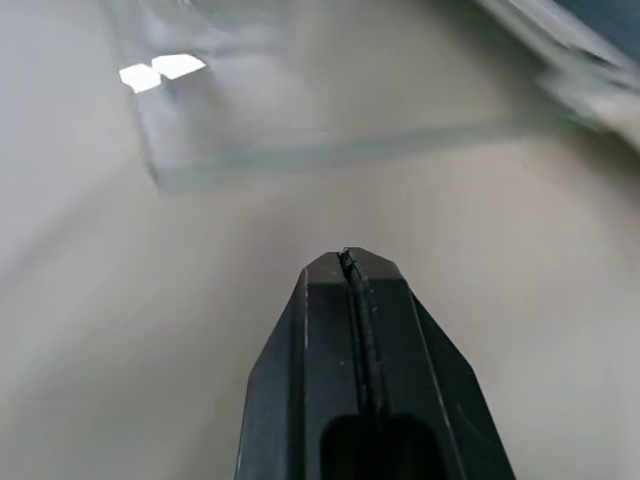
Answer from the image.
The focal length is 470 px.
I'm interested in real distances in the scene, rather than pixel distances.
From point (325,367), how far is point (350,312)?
1.2 cm
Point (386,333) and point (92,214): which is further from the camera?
point (92,214)
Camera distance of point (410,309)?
7.1 cm
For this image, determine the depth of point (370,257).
8.7 cm
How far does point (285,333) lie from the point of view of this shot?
7.1 cm
